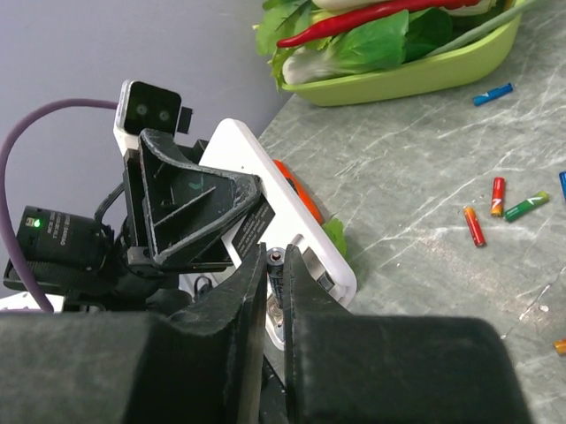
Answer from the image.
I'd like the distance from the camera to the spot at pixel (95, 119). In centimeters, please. Its depth is about 53.7 cm.
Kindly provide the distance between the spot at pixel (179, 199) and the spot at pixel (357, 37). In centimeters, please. ~32.2 cm
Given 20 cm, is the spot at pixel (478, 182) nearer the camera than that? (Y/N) N
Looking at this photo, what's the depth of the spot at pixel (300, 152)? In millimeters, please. Roughly 586 mm from the viewpoint.
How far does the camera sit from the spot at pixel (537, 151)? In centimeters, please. Approximately 37.1 cm.
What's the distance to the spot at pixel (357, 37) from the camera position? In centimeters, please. 42.2 cm.
